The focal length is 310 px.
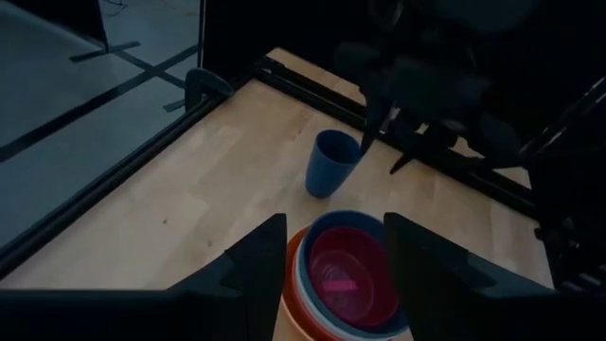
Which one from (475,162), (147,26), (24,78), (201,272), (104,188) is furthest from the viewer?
(147,26)

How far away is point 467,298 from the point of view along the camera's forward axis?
5.9cm

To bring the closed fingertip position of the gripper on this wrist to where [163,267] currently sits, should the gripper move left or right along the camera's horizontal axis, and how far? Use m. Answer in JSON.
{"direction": "left", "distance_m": 0.194}

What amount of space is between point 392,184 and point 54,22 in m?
2.419

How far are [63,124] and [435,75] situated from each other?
5.868 feet

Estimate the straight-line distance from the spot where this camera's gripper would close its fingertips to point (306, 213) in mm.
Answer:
412

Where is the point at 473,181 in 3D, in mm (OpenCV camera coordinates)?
(386, 19, 699)

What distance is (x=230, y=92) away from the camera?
0.628 m

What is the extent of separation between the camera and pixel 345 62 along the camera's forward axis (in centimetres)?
31.6

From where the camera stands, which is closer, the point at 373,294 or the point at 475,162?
the point at 373,294

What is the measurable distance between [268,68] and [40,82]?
5.258 feet

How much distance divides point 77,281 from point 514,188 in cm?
85.5

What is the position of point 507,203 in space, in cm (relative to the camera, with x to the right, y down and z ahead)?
(46.6, 6.9, 69.8)

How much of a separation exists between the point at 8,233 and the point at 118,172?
1.048 metres

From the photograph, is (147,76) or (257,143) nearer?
(257,143)

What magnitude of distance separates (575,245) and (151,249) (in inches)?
34.64

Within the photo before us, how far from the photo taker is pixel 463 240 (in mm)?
585

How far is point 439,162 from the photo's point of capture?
27.56 inches

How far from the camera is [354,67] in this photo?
0.313 m

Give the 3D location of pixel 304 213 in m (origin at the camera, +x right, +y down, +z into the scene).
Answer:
(-0.002, 0.068, 0.518)

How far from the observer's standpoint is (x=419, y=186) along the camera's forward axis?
65.6cm

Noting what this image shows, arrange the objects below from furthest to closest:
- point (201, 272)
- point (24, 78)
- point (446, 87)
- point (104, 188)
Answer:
point (24, 78) → point (104, 188) → point (446, 87) → point (201, 272)

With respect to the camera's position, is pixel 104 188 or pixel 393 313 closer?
pixel 393 313

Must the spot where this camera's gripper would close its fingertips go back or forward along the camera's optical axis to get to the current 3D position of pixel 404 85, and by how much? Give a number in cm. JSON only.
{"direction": "forward", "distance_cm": 15.2}

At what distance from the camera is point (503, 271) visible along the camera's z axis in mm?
65

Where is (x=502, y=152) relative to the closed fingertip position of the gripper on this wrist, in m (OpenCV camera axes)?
(0.170, -0.037, 0.168)

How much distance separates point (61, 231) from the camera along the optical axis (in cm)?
38.5
